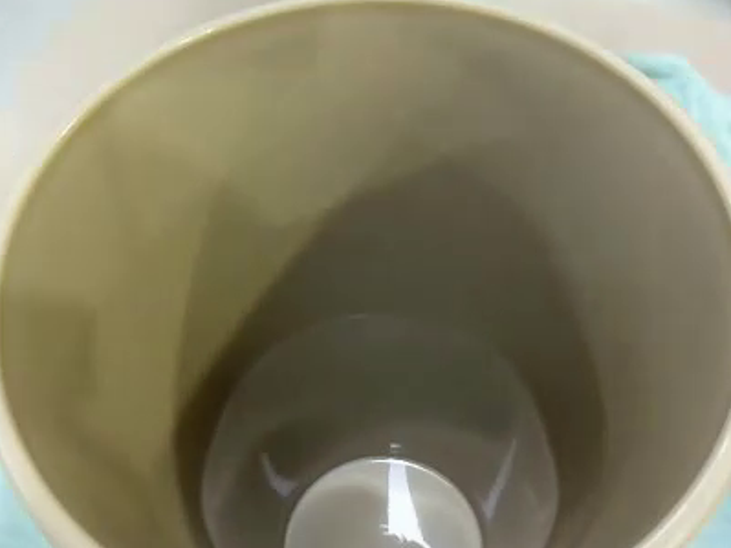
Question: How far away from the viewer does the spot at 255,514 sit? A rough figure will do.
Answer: Close to 15 cm.

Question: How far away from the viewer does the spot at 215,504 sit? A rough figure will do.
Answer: Close to 14 cm.

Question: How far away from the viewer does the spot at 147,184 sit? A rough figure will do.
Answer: Close to 10 cm.

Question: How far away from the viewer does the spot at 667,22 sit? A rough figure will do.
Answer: Close to 42 cm.

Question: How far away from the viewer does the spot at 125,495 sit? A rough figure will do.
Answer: Close to 9 cm.

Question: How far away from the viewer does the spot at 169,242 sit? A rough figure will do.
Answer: Close to 11 cm.

